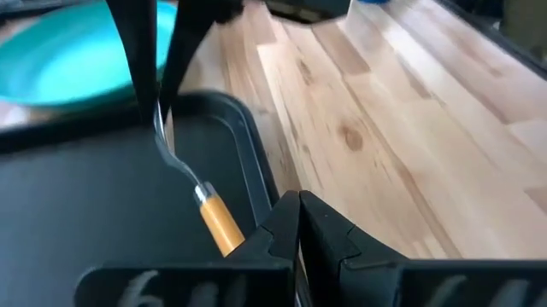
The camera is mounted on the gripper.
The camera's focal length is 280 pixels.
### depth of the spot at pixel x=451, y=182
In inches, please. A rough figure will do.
10 inches

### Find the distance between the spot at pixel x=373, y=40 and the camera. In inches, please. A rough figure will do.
16 inches

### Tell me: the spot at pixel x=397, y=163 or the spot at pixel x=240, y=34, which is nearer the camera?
the spot at pixel x=397, y=163

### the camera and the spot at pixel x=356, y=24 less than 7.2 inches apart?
no

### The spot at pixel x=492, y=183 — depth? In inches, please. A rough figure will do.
10 inches

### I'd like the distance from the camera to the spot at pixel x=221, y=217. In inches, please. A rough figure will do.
5 inches

